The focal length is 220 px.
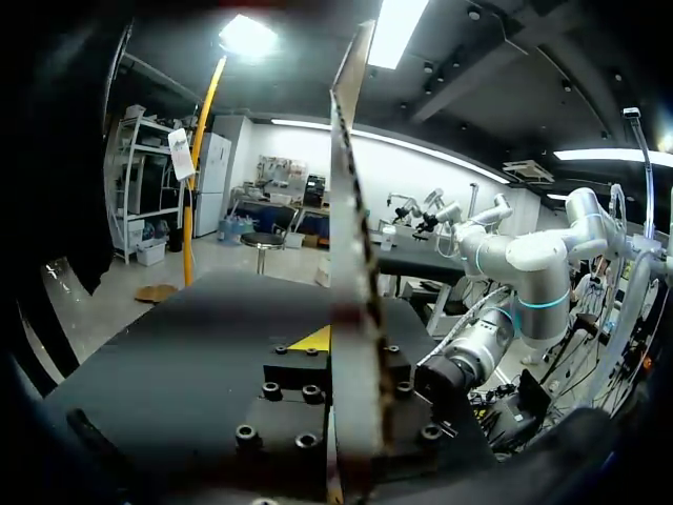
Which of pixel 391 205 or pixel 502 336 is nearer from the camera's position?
pixel 502 336

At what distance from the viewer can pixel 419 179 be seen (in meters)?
4.676

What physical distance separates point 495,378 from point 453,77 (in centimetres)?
335.1

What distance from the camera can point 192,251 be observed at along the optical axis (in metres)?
2.742

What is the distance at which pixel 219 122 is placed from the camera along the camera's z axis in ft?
12.676

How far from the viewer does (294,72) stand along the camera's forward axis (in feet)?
9.639

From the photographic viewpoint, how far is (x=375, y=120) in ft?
13.301

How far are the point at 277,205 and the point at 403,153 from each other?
9.878 ft

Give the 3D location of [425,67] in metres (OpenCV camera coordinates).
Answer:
(1.253, -2.583, 2.238)

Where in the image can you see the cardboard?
(352, 233)

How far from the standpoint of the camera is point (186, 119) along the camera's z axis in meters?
2.535

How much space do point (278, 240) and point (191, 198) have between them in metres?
0.868

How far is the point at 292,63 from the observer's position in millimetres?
2675

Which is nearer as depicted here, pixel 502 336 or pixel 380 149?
pixel 502 336

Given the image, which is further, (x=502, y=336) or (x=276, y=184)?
(x=276, y=184)

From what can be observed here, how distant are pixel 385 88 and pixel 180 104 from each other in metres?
4.043

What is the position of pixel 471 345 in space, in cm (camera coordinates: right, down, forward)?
(20.4, 15.1, 27.2)

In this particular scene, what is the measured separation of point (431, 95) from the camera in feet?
8.777
